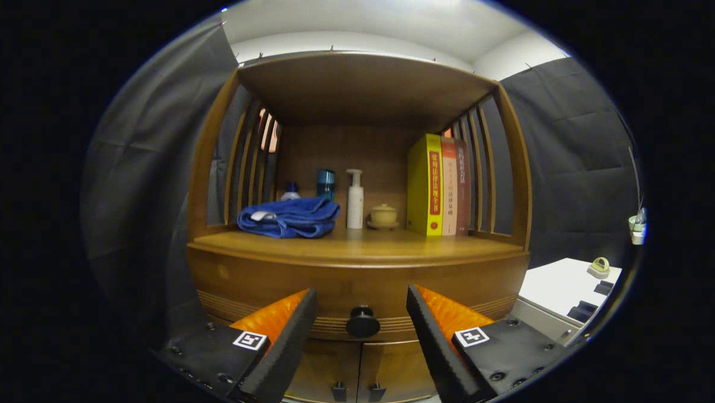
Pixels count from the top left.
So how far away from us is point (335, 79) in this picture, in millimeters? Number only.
374
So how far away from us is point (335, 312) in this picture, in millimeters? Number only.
216
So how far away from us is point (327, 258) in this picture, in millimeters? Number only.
226
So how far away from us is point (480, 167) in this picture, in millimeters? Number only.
420
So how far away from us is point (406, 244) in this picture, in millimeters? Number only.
320
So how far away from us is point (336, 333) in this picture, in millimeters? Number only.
207
